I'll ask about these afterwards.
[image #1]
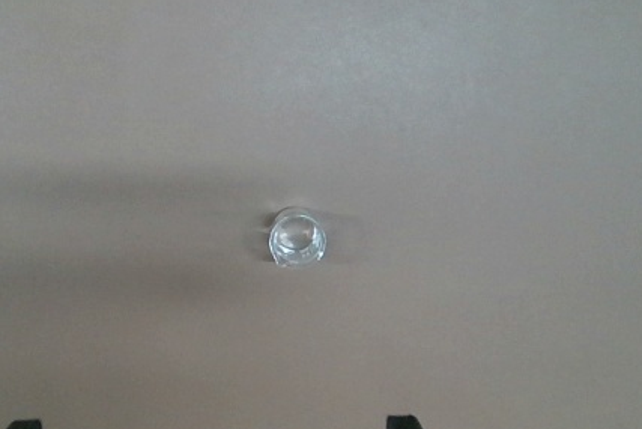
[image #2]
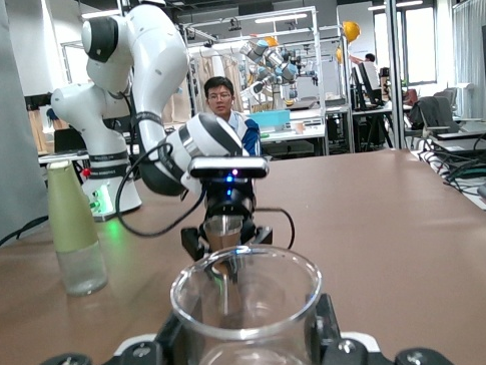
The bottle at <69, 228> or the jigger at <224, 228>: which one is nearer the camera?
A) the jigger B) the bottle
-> A
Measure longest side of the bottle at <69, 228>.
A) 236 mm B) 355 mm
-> A
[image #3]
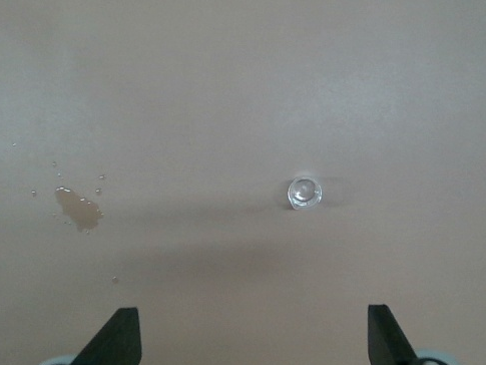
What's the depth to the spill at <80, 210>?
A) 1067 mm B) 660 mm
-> B
